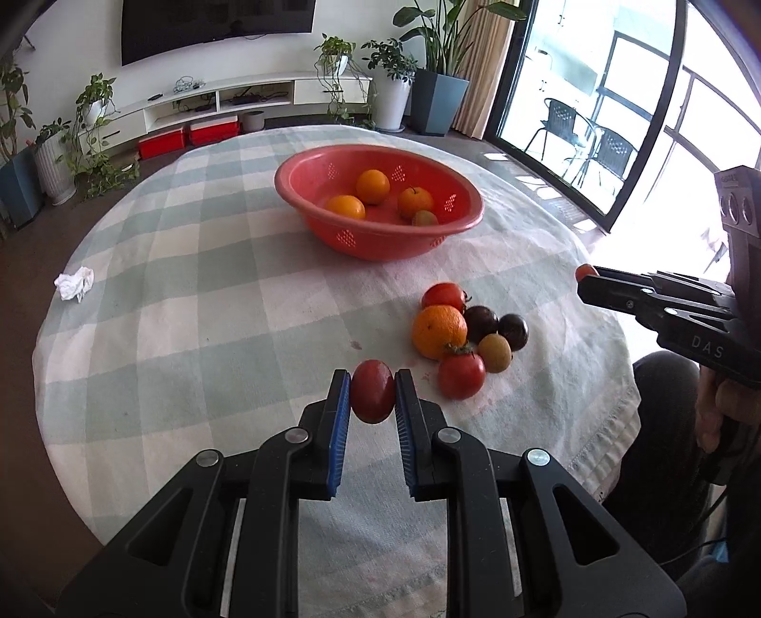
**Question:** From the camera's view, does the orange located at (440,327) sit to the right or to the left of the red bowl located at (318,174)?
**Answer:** right

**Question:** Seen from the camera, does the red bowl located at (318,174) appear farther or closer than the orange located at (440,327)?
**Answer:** farther

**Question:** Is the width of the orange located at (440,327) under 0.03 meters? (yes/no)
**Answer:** no

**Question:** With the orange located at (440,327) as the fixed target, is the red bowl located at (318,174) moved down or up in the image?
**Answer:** down

